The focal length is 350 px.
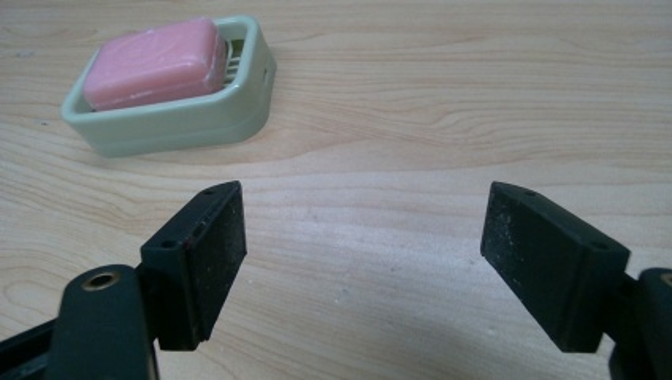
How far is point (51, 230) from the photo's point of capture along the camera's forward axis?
0.649 feet

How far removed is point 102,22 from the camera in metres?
0.334

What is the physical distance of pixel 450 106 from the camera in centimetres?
19.6

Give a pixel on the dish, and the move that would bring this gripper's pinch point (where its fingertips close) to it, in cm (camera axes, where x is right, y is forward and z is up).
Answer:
(178, 122), offset (-9.9, 8.4, 4.5)

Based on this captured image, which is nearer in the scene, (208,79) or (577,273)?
(577,273)

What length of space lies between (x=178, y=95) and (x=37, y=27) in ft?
0.960

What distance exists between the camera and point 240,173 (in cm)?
19.6

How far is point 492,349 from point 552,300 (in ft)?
0.213

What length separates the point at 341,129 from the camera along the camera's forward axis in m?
0.201

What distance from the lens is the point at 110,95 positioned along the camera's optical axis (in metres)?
0.195

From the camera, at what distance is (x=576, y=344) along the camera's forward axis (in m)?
0.070

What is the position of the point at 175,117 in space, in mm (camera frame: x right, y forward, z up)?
(-91, 194, 41)

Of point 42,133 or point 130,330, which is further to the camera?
point 42,133

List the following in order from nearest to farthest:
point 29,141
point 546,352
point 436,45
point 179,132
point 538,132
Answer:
point 546,352
point 538,132
point 179,132
point 436,45
point 29,141

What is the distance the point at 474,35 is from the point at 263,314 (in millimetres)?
214

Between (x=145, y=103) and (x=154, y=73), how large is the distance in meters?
0.020

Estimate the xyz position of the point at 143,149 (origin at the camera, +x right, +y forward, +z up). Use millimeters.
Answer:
(-121, 215, 25)

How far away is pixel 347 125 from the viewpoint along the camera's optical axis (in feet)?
0.661
